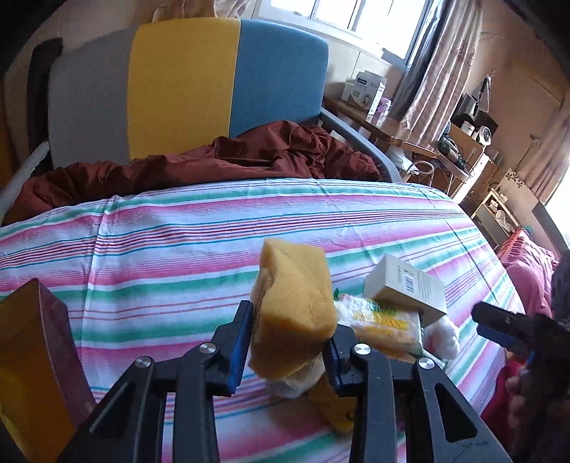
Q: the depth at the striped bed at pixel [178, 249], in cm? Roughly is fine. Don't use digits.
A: twenty-two centimetres
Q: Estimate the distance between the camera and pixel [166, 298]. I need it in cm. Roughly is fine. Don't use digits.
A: nineteen centimetres
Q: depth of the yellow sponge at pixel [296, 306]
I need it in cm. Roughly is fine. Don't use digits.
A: nine centimetres
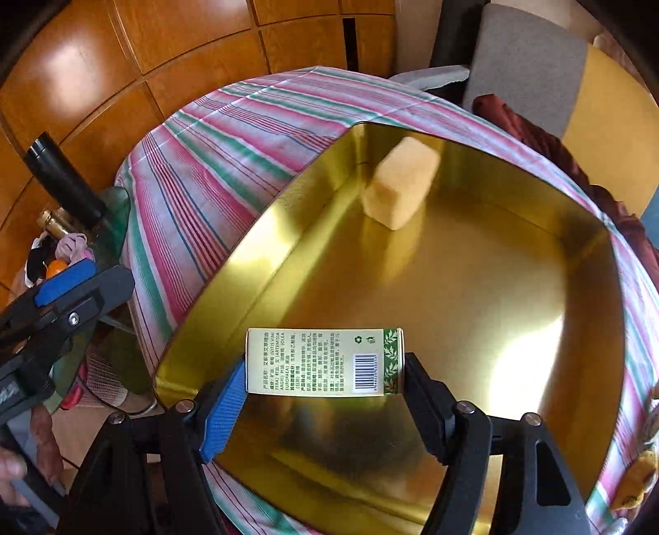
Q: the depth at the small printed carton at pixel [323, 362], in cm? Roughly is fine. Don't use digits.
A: ten centimetres
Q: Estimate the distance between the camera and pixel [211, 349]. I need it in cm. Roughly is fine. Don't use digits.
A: thirteen centimetres
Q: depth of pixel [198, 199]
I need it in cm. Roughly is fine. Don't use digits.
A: twenty-four centimetres
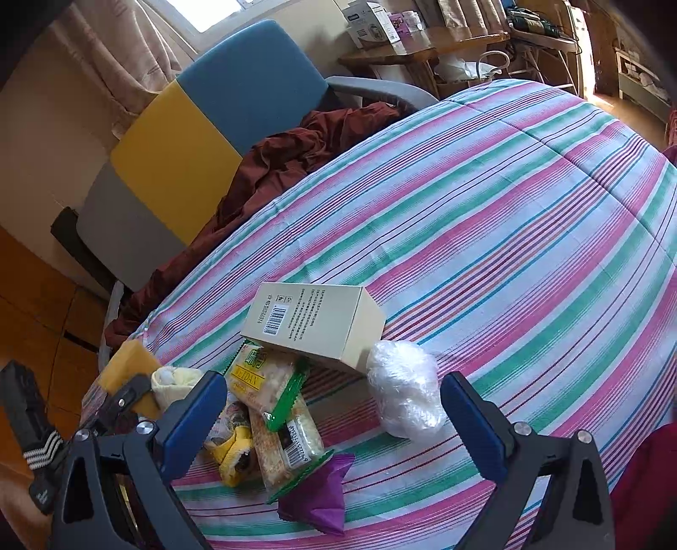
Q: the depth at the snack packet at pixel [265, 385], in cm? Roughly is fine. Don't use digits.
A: seventeen centimetres
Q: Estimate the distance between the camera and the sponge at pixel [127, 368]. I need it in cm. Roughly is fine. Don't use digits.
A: eighteen centimetres
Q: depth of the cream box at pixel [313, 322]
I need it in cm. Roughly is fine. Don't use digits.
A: seventeen centimetres
